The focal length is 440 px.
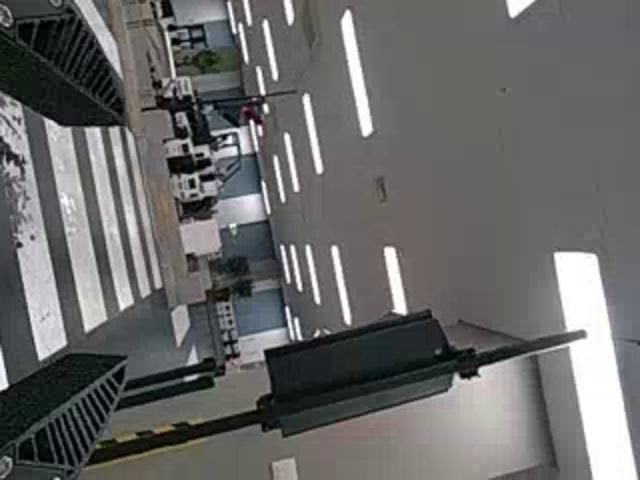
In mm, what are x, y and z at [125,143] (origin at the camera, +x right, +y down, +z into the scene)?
(-2496, -1242, 5355)

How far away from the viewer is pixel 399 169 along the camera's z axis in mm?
3980

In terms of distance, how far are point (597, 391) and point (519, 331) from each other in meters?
0.565

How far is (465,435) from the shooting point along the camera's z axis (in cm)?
249.2

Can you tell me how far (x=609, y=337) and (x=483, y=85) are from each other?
58.55 inches

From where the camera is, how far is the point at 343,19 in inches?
176.89

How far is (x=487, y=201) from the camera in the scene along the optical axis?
9.107ft

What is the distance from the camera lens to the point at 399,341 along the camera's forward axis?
69.05 inches

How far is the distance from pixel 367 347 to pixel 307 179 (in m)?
6.413

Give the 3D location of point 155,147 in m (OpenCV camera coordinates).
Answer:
(-2.886, -1.626, 7.363)

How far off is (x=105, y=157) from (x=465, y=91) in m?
3.449

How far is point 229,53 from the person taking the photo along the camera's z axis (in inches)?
561.18

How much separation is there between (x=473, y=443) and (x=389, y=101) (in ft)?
9.060

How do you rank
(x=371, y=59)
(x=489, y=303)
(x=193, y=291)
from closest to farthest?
(x=489, y=303) → (x=371, y=59) → (x=193, y=291)

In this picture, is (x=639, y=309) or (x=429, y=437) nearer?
(x=639, y=309)

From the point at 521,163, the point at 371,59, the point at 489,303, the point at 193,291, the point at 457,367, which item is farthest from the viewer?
the point at 193,291

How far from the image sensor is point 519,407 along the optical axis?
2568 millimetres

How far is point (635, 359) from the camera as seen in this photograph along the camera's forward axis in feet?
6.356

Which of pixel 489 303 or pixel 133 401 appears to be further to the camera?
pixel 489 303

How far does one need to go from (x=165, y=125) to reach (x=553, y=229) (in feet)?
19.257

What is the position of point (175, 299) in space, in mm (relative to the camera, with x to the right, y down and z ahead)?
(-2219, 900, 6476)

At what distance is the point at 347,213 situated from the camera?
589.6 cm

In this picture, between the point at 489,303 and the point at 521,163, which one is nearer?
the point at 521,163
